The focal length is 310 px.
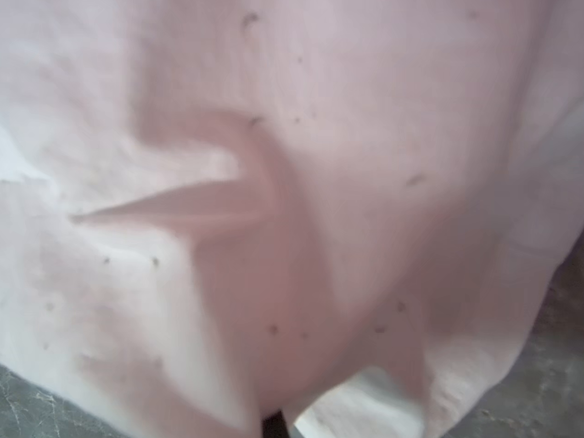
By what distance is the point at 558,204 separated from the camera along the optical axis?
0.13 meters

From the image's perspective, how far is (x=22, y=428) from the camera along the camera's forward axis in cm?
16.2

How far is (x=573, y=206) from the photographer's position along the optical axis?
0.13 metres

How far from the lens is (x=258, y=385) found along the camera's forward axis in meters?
0.09

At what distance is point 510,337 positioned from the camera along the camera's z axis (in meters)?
0.14

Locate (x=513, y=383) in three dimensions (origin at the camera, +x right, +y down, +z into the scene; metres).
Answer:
(0.088, 0.062, 0.147)

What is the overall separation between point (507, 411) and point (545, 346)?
1.17 inches

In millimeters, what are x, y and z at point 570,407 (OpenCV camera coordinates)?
(108, 70, 148)

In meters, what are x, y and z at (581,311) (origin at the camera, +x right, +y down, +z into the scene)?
(0.109, 0.033, 0.142)

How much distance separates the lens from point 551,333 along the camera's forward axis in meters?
0.14

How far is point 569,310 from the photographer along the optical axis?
5.57 inches

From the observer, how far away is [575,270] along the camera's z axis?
13.9cm

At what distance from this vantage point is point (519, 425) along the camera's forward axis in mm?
150
